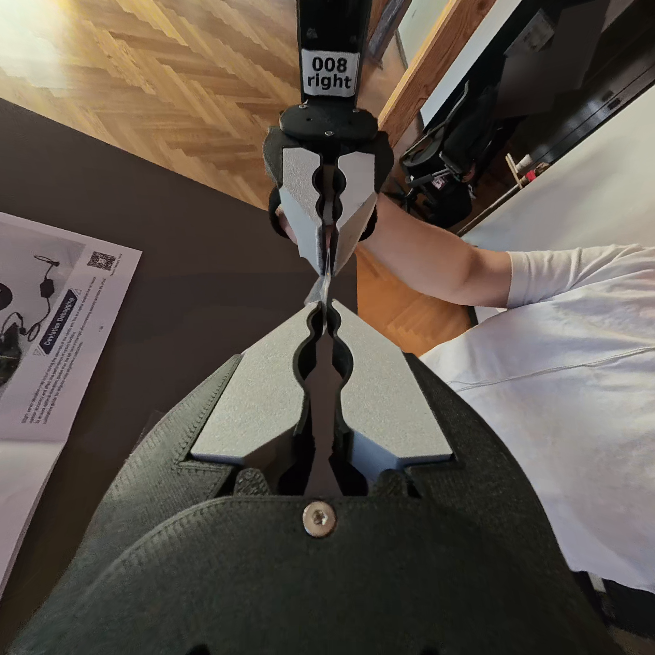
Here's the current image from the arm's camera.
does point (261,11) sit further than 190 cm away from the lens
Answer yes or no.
Yes.
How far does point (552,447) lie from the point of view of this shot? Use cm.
The depth is 31.6 cm.
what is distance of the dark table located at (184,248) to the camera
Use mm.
Its depth is about 352 mm.
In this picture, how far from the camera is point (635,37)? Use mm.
About 3259 mm from the camera.
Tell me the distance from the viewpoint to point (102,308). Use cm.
Approximately 28.2 cm.
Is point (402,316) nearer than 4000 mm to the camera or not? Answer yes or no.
Yes.
